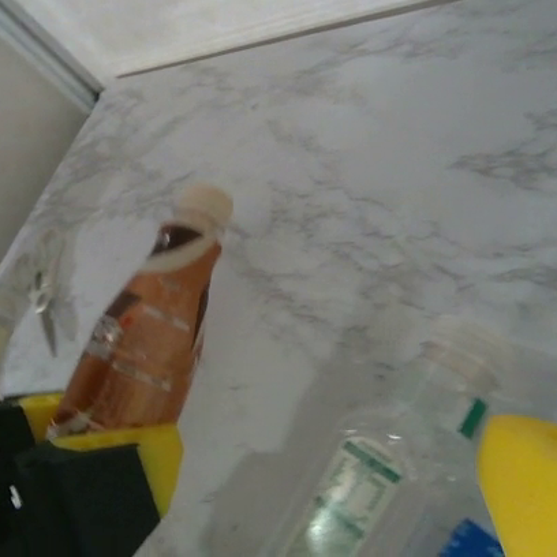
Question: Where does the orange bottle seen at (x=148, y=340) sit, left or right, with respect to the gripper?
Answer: Left.

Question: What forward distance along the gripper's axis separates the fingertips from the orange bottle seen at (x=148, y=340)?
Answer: Approximately 14.8 centimetres.

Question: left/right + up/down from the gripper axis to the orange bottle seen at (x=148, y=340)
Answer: 3.3 centimetres left and 8.6 centimetres down.

